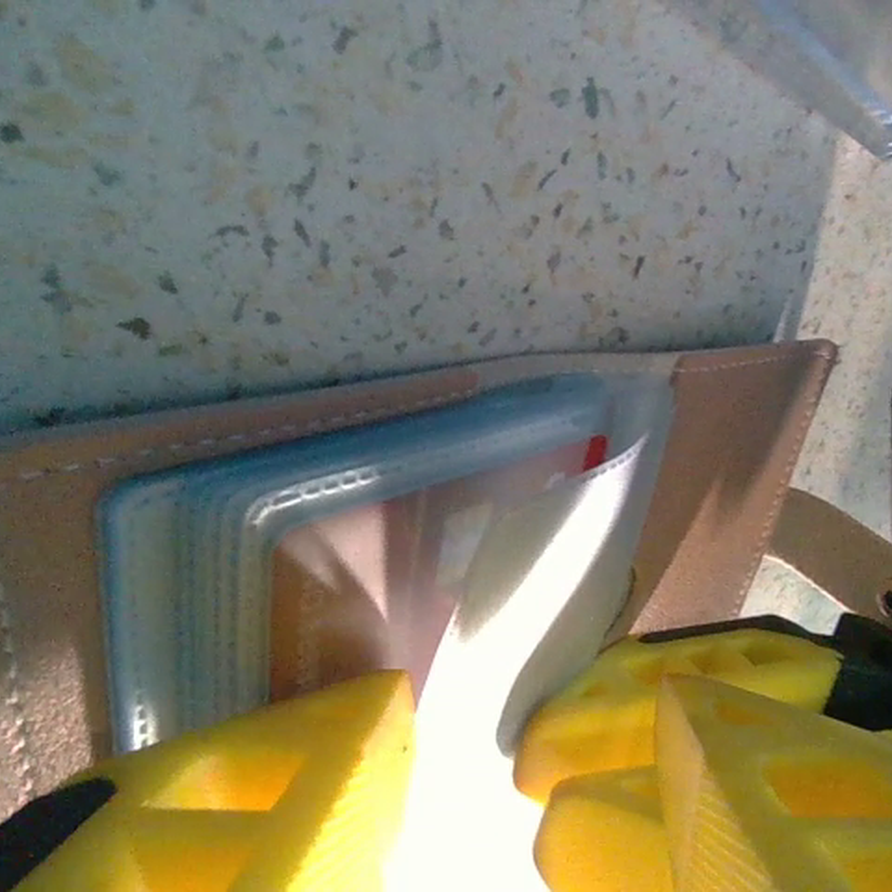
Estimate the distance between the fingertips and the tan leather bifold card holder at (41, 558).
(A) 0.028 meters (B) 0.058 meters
(B) 0.058 meters

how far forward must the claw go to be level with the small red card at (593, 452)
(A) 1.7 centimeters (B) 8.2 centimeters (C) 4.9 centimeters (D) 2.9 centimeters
(D) 2.9 centimeters

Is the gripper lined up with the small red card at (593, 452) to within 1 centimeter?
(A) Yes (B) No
(B) No

